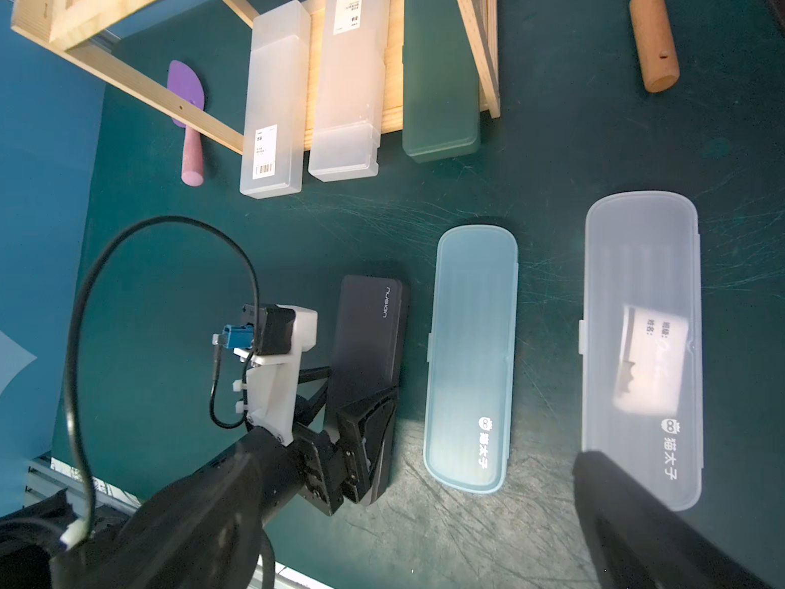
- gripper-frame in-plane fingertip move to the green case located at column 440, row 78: right 2.7cm and up 10.9cm
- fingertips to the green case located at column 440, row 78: 31.7cm
